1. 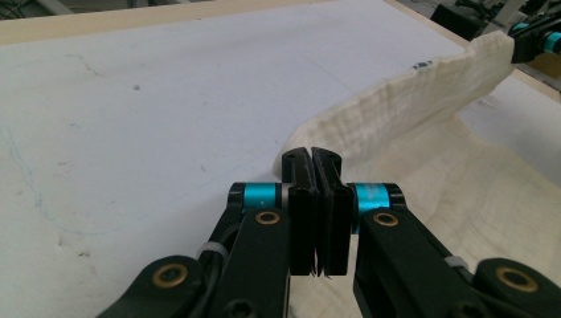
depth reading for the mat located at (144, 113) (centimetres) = 23
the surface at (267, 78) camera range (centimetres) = 30
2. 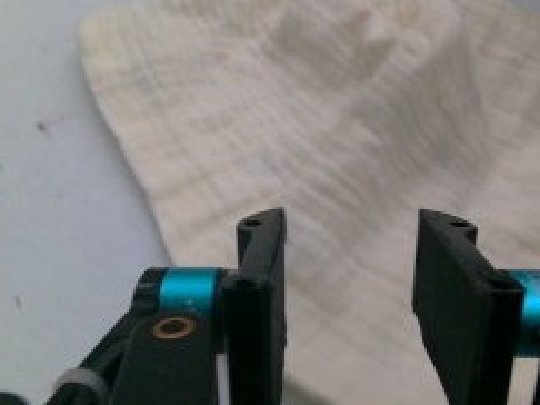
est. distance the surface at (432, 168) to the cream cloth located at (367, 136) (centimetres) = 3
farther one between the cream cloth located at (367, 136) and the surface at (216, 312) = cream cloth located at (367, 136)
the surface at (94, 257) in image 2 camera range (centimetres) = 19
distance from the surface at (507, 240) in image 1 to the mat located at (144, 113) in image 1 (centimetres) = 31
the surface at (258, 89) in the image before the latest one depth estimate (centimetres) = 28
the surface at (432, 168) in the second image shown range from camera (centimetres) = 22
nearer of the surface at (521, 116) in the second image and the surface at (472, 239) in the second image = surface at (472, 239) in the second image
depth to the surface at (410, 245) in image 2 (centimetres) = 19
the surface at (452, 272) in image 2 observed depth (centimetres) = 8
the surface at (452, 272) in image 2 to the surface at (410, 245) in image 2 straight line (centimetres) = 11
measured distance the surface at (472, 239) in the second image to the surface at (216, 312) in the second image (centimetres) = 5
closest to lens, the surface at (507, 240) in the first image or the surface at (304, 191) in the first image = surface at (304, 191) in the first image
